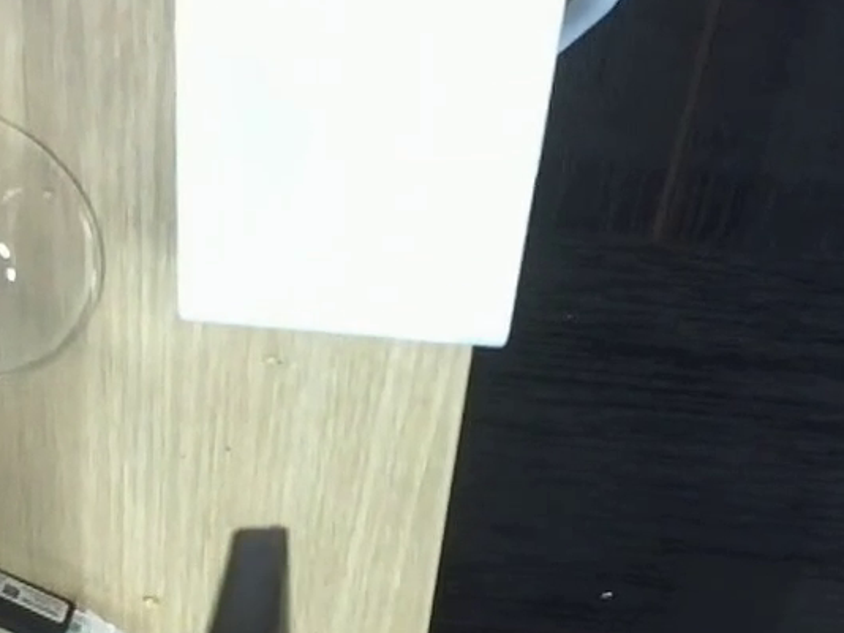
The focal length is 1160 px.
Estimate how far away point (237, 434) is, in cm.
34.0
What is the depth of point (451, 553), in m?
1.26
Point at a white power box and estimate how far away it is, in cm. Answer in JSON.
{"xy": [364, 95], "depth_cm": 22.7}
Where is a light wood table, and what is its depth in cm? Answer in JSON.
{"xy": [331, 488], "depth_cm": 35.1}
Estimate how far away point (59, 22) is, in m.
0.28
